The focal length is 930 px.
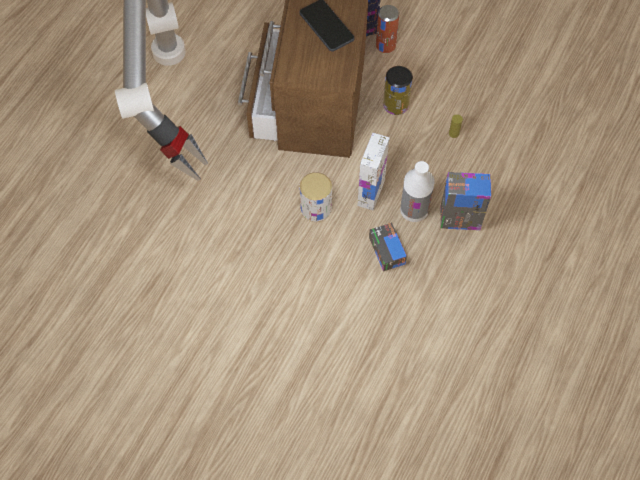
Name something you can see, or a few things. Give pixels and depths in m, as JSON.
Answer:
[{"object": "can", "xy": [387, 28], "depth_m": 2.353}, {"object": "box", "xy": [387, 247], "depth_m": 2.137}]

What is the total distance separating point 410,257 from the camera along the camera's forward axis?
7.123ft

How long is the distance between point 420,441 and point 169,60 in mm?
1157

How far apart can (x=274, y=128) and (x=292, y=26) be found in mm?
252

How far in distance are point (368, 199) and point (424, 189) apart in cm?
15.6

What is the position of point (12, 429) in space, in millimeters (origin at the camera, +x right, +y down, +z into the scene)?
(-654, 403, 1986)

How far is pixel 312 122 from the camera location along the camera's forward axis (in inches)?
85.92

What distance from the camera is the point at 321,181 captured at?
213.8 cm

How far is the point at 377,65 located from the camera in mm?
2427

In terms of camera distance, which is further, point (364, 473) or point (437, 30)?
point (437, 30)

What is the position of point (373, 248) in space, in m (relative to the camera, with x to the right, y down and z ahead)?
(0.125, 0.020, 2.181)

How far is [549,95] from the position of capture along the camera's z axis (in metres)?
2.382

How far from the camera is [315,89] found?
81.39 inches

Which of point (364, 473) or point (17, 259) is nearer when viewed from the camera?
point (364, 473)

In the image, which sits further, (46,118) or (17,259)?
(46,118)

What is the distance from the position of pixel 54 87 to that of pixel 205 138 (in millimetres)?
427

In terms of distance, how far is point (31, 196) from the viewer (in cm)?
224.9

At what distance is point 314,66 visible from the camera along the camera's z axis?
6.880 feet
